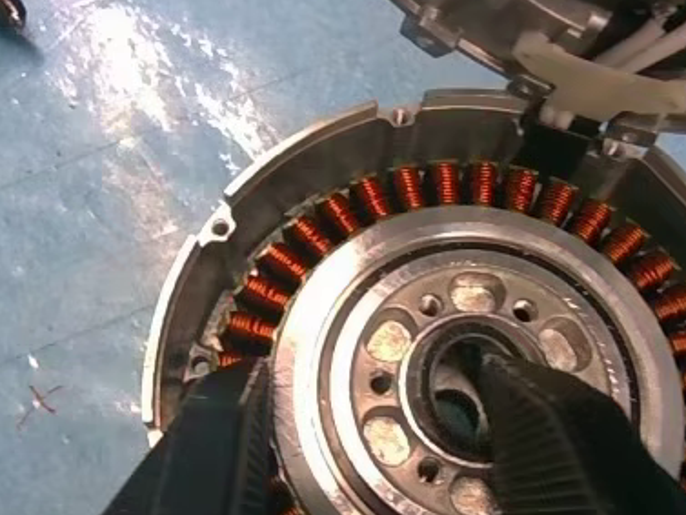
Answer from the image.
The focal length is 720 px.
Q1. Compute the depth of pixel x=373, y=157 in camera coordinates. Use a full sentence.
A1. The estimated depth of pixel x=373, y=157 from the camera is 4.9 in.

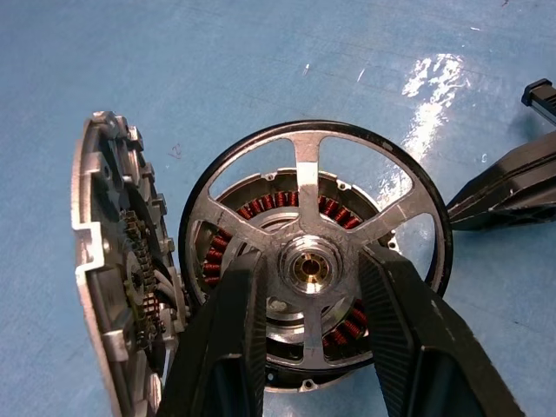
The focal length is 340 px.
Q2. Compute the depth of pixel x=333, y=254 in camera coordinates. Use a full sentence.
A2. The estimated depth of pixel x=333, y=254 from the camera is 3.8 in.

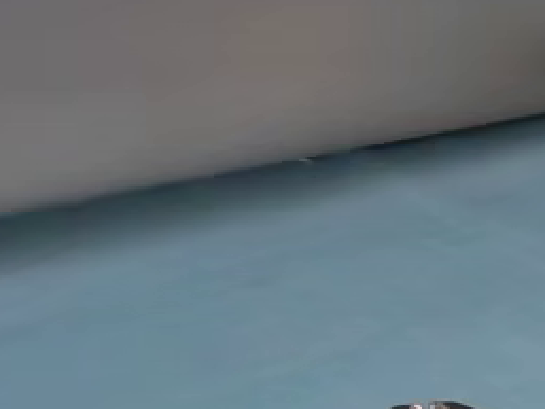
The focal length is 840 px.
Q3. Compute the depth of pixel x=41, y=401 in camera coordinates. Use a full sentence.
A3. The estimated depth of pixel x=41, y=401 from the camera is 12.3 in.

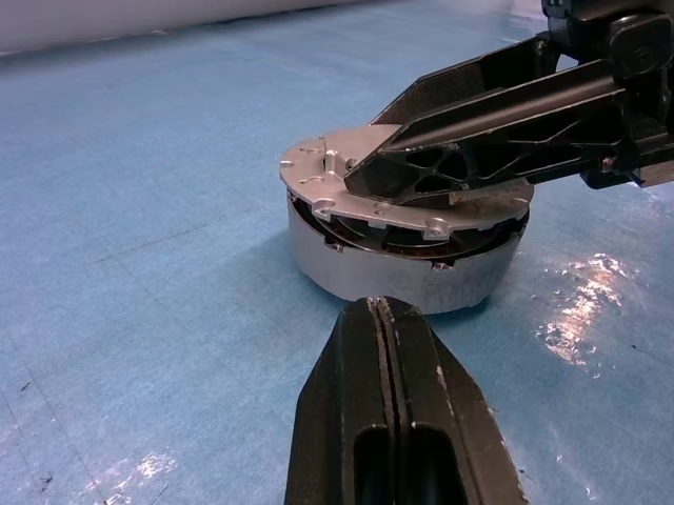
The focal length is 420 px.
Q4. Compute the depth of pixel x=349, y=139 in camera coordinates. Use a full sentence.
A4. The estimated depth of pixel x=349, y=139 from the camera is 6.5 in.

